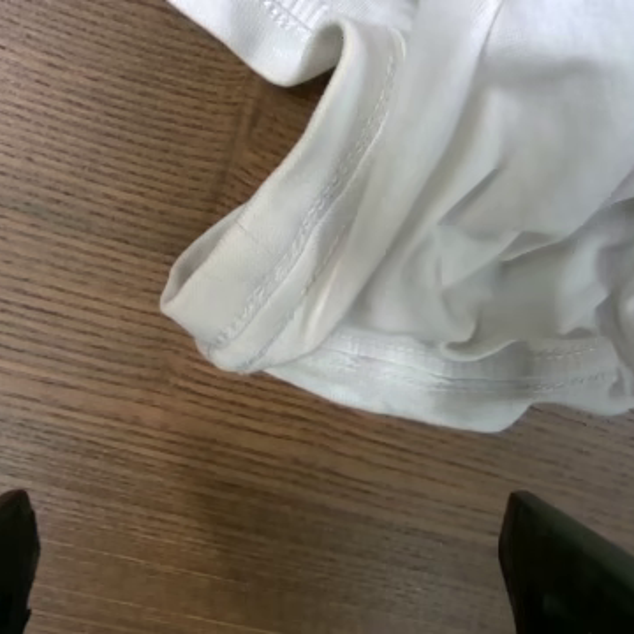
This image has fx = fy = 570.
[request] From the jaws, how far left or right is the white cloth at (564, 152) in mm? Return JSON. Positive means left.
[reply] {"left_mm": -55}
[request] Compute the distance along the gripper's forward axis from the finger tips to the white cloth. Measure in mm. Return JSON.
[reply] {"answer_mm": 39}
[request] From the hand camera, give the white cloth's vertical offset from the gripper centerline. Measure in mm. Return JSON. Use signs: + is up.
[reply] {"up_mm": 53}
